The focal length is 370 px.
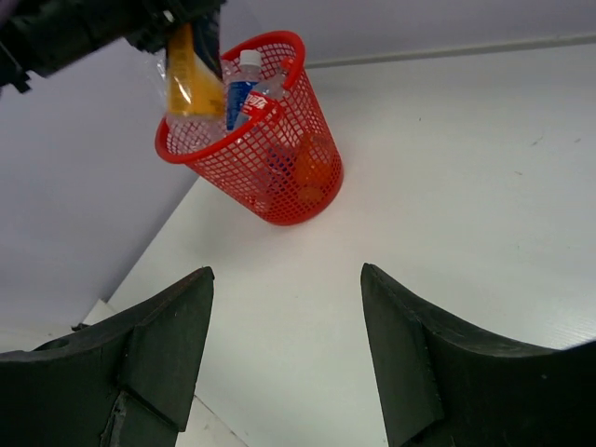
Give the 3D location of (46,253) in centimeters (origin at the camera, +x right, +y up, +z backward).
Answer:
(-48.2, -5.2, -69.1)

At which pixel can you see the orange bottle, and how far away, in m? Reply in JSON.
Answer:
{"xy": [191, 82], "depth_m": 0.395}

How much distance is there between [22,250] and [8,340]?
0.579 ft

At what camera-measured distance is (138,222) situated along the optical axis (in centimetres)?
80.5

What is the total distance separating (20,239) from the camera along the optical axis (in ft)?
2.156

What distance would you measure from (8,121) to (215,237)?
390 millimetres

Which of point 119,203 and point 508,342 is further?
point 119,203

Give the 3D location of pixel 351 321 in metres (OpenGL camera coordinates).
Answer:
(0.065, -0.120, -0.462)

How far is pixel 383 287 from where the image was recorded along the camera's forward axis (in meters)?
0.115

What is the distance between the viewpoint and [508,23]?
0.597 m

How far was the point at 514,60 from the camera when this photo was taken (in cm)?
57.5

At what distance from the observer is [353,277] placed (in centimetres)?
49.7

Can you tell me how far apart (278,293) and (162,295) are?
44.2 cm

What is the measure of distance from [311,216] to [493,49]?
0.422 m

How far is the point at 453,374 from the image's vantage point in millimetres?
61

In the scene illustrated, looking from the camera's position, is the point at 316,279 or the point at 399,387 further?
the point at 316,279

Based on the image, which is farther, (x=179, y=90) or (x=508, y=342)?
(x=179, y=90)

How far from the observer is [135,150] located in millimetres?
763
